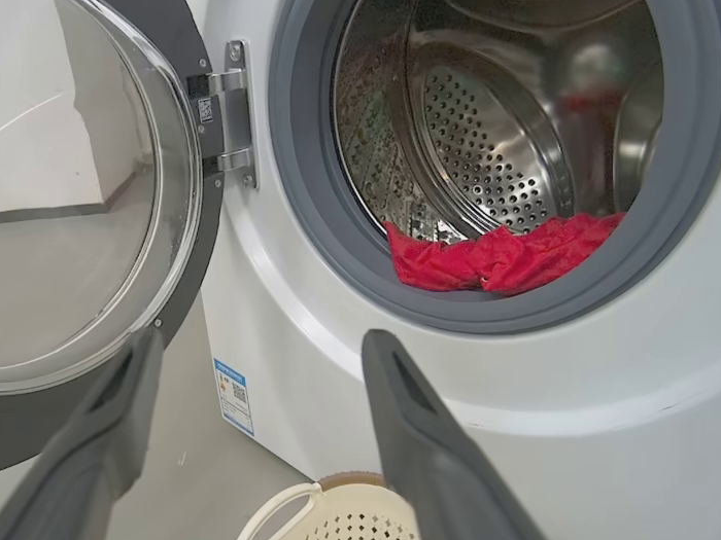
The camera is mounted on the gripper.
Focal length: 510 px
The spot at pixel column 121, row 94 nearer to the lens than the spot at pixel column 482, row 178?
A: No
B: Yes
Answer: B
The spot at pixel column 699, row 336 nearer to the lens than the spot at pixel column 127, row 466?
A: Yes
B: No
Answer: B
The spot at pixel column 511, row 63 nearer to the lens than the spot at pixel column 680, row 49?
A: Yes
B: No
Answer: B
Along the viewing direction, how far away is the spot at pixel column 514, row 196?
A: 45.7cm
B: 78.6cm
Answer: B
